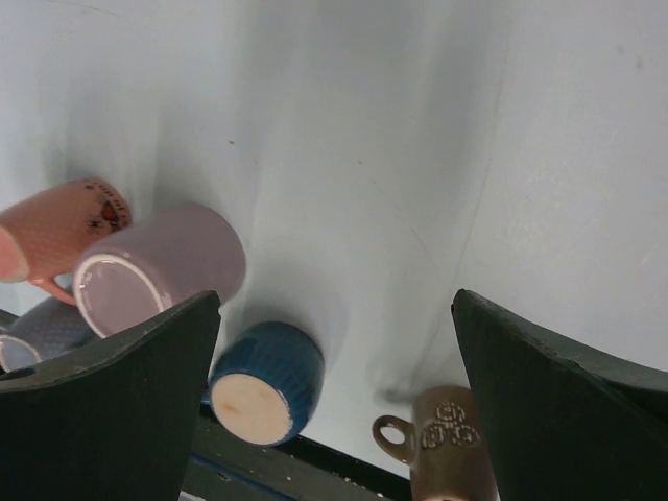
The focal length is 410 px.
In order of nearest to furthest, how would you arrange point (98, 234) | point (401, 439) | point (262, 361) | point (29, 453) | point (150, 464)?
point (29, 453), point (150, 464), point (262, 361), point (98, 234), point (401, 439)

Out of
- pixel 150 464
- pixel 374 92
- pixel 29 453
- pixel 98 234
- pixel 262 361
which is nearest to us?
pixel 29 453

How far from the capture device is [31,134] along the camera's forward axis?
1.111 feet

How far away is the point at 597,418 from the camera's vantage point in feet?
0.218

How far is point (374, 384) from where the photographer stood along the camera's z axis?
1.087 feet

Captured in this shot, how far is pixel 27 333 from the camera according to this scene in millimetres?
302

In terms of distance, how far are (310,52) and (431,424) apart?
262mm

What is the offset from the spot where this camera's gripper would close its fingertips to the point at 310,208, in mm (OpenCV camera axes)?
(-19, -49, 143)

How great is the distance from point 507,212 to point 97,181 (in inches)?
12.41

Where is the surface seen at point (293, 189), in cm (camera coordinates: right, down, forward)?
(-3.2, -4.5, 29.0)

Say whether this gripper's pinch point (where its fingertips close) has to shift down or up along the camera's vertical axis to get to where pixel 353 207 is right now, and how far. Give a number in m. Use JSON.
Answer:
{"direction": "up", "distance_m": 0.049}

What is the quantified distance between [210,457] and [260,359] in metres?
0.204

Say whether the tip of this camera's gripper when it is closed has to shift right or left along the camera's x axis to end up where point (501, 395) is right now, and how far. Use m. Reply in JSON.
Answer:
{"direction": "right", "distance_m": 0.044}

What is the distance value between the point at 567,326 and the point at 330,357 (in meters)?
0.176

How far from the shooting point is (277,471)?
398 millimetres

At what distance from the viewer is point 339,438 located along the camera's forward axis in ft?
1.194

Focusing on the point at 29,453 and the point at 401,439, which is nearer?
the point at 29,453

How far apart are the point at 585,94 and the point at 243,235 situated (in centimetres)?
24.1

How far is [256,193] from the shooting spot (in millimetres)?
300

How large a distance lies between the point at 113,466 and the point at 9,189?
396 mm

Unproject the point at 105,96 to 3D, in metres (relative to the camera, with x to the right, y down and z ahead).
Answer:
(-0.177, -0.119, 0.306)

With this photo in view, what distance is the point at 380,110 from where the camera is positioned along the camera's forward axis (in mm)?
255

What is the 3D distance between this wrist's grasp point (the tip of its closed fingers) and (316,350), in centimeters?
19.0

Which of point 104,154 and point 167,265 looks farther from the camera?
point 104,154

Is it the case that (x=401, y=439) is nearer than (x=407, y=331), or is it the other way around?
(x=407, y=331)

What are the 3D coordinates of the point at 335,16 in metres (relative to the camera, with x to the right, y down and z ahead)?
(-0.002, -0.143, 0.244)

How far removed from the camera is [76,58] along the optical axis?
302 mm
